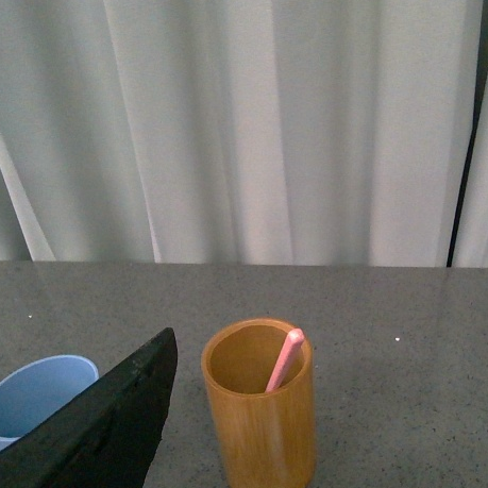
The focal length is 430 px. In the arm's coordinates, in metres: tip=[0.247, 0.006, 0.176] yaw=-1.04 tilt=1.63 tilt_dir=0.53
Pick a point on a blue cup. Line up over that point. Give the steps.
Blue cup: at (23, 400)
Going straight down, the gripper lands: below the image
Gap right in the image ≈ -0.233 m
Gap up in the image ≈ 0.158 m
Image right, in the arm's axes = (cos(yaw), sin(yaw)) = (cos(-1.04), sin(-1.04)) = (0.506, -0.862)
Image up, in the arm's axes = (-sin(yaw), cos(yaw)) = (0.862, 0.506)
Move = gap right × image right + gap up × image up = -0.233 × (0.506, -0.862) + 0.158 × (0.862, 0.506) = (0.018, 0.281) m
Goal = tip + move = (0.247, 0.006) + (0.018, 0.281) = (0.265, 0.287) m
Length of the move = √(0.018² + 0.281²) = 0.282 m
Lined up already (within 0.02 m)? 0.282 ≥ 0.02, so no
